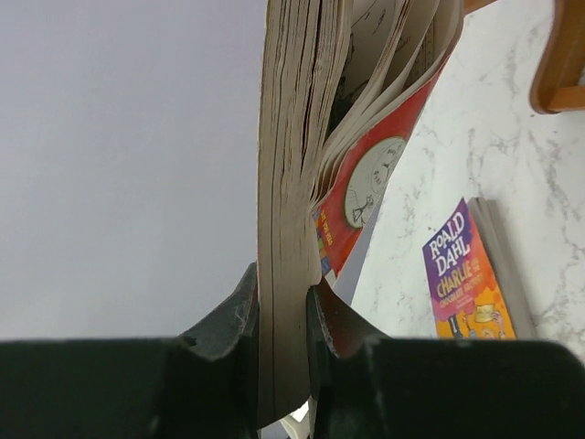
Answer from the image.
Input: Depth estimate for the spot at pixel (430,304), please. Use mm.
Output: 491 millimetres
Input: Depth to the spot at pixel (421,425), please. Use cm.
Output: 3.0 centimetres
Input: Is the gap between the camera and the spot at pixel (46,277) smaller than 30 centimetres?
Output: no
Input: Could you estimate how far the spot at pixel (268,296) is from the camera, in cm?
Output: 10.5 centimetres
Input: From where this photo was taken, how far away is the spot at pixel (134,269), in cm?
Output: 69.9 centimetres
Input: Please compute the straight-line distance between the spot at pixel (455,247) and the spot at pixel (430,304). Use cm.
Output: 10.3 centimetres
